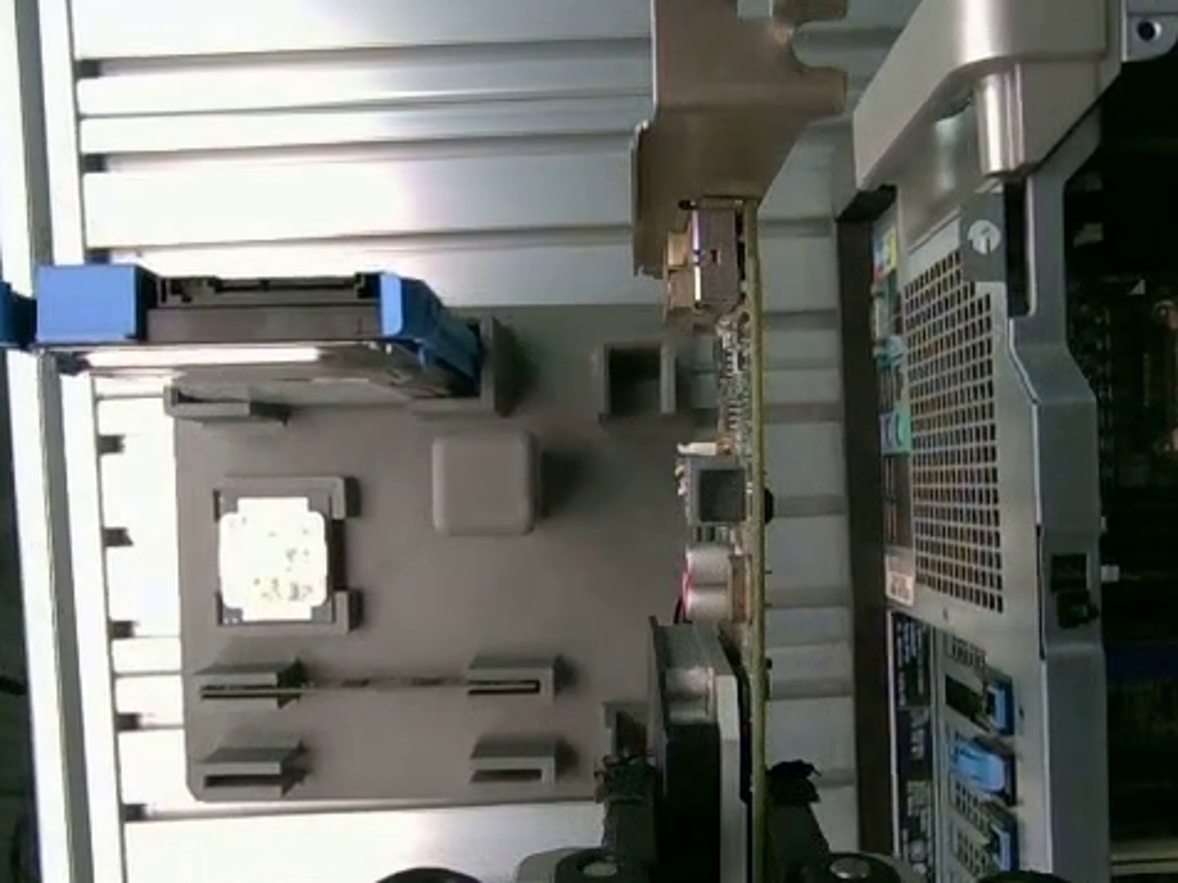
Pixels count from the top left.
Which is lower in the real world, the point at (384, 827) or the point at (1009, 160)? the point at (384, 827)
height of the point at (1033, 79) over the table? 6 inches
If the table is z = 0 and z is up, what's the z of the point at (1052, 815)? 6 inches
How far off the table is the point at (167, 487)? 0 inches
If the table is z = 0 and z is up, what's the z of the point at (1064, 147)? 6 inches
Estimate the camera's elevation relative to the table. 16 inches
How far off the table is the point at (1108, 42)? 6 inches
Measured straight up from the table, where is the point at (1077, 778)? 6 inches
